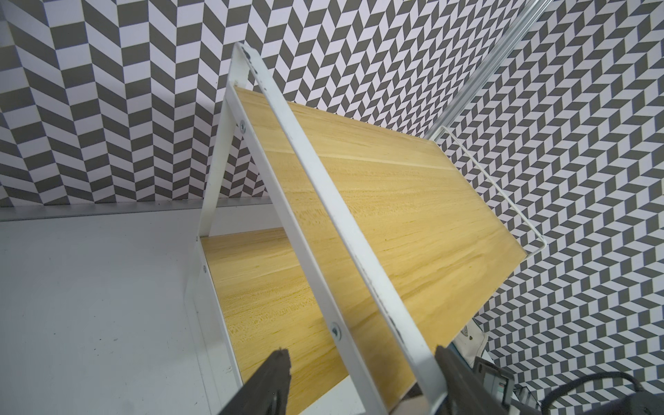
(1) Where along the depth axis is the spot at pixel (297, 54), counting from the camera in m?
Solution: 0.359
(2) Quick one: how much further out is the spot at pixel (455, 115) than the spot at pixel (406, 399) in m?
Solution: 0.616
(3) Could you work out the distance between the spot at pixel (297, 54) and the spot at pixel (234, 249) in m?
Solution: 0.291
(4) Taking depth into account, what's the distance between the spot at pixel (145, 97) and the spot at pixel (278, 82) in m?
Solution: 0.180
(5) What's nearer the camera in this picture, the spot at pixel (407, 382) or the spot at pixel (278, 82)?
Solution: spot at pixel (407, 382)
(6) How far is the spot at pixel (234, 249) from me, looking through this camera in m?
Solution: 0.270
